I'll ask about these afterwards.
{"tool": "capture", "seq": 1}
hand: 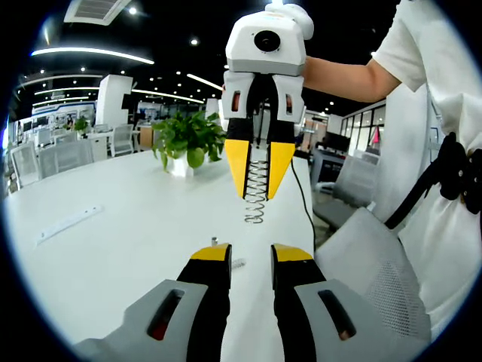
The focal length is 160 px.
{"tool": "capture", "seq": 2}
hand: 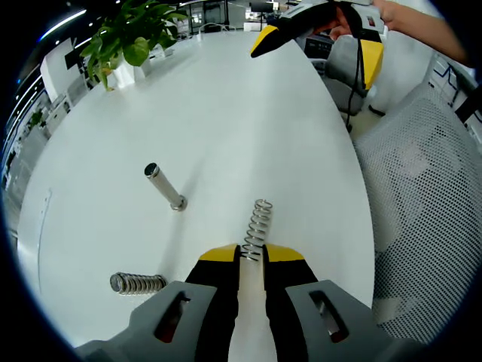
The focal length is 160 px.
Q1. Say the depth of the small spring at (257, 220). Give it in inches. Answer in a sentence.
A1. The distance from the camera to the small spring at (257, 220) is 5 inches.

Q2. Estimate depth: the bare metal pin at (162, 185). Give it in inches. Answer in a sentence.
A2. The camera's distance to the bare metal pin at (162, 185) comes out to 4 inches.

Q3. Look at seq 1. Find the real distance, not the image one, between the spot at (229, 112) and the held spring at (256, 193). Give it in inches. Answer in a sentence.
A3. Going straight from the spot at (229, 112) to the held spring at (256, 193) covers 3 inches.

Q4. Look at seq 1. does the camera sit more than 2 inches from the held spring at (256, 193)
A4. yes

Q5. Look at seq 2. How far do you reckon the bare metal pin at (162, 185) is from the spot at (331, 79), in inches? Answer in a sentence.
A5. The distance from the bare metal pin at (162, 185) to the spot at (331, 79) is 61 inches.

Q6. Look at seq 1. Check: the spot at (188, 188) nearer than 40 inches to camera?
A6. yes

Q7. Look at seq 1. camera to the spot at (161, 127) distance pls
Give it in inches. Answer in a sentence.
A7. The depth at the spot at (161, 127) is 26 inches.

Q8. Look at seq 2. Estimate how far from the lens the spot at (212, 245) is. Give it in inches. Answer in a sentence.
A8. From where the picture was taken, the spot at (212, 245) is about 5 inches away.

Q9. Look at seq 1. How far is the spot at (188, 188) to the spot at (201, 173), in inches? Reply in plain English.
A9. Straight-line distance, the spot at (188, 188) to the spot at (201, 173): 8 inches.

